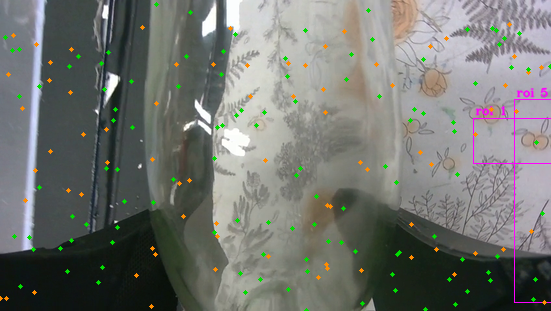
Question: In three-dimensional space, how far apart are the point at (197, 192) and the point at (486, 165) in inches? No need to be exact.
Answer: 8

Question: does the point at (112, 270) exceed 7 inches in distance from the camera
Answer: No.

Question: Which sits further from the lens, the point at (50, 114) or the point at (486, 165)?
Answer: point at (50, 114)

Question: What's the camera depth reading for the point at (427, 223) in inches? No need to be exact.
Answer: 4

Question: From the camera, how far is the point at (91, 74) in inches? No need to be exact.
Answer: 9

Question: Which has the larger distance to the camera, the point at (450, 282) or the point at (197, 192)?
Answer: point at (197, 192)

